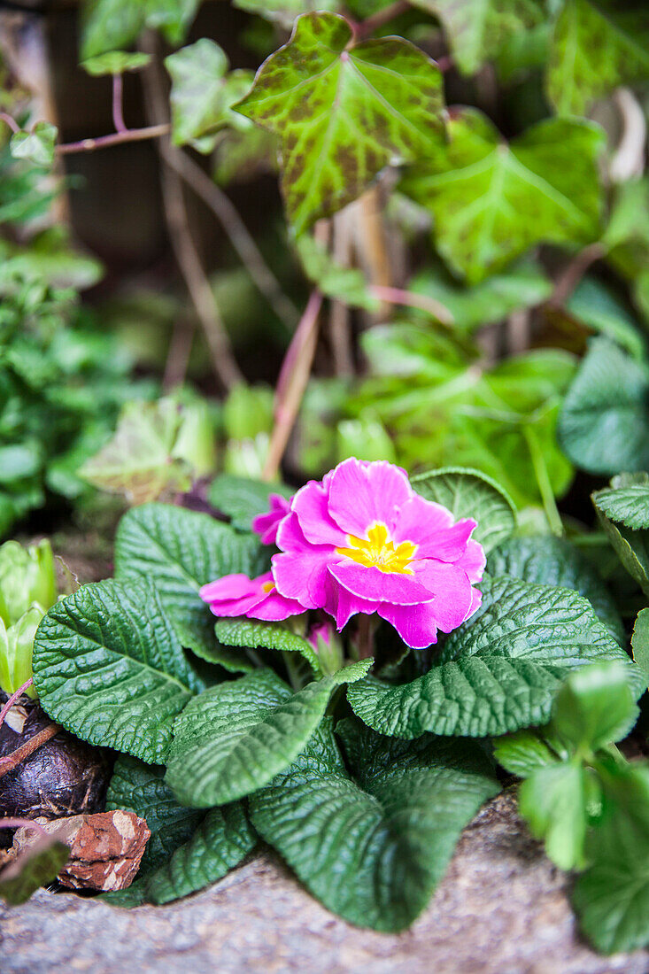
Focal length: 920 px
<question>How much is the distance from the pink petal at (378, 583) to the pink stem at (118, 104)?</question>
<answer>approx. 173 millimeters</answer>
<question>how far away is the green leaf at (496, 668) from pixel (390, 486)</question>
<answer>approx. 47 millimeters</answer>
<question>The green leaf at (496, 668) or the pink stem at (118, 104): which one is nearer the camera?</question>
<answer>the green leaf</answer>
<question>What's the distance between pixel (363, 492) and the variegated ivy leaf at (343, 112)?</question>
<answer>approx. 122 millimeters</answer>
<question>How far away does the variegated ivy leaf at (343, 112) sit from the point where this was shot?</question>
<answer>approx. 263 millimeters</answer>
<question>Pixel (299, 812): less than 80 millimeters from camera?</question>
<answer>no</answer>
